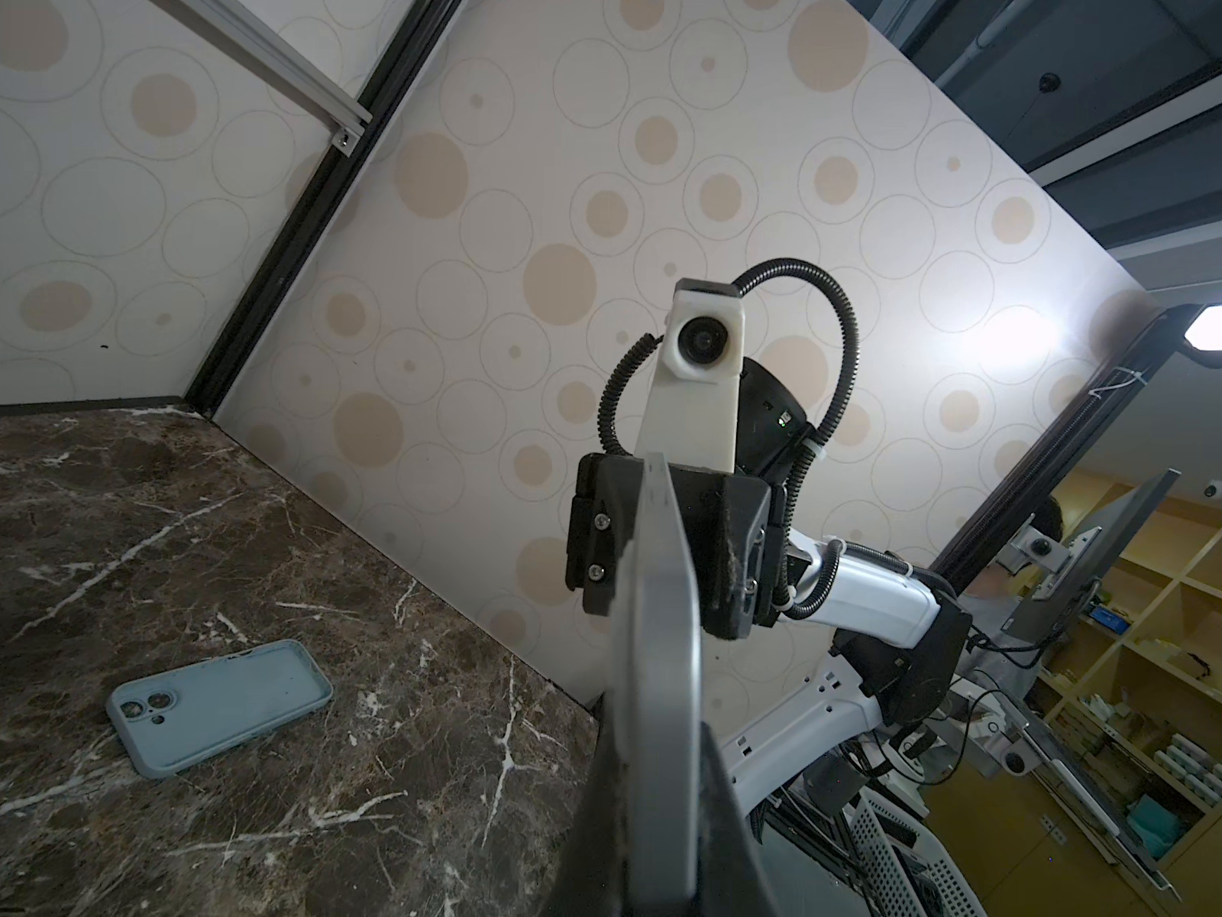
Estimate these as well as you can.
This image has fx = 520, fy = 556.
Prompt: Could you tell me the width of the case?
Response: 7.6 cm.

Prompt: How far is the case from me, looking through this camera?
Response: 41.8 cm.

